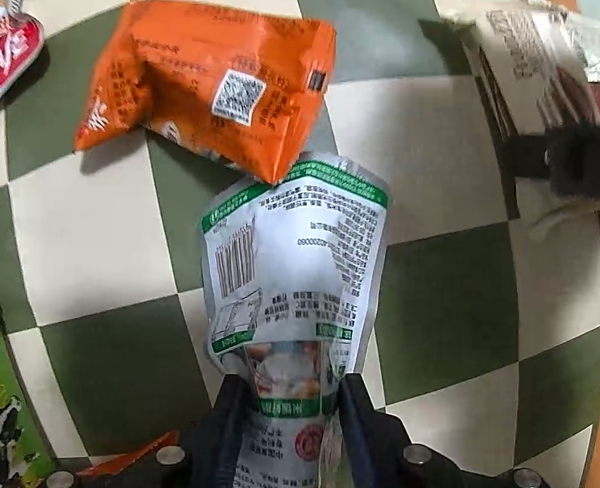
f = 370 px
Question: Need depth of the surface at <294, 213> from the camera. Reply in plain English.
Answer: Estimated at 114 mm.

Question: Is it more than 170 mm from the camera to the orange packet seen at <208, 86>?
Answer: no

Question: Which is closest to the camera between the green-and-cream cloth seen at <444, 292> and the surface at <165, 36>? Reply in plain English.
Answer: I'd say the surface at <165, 36>.

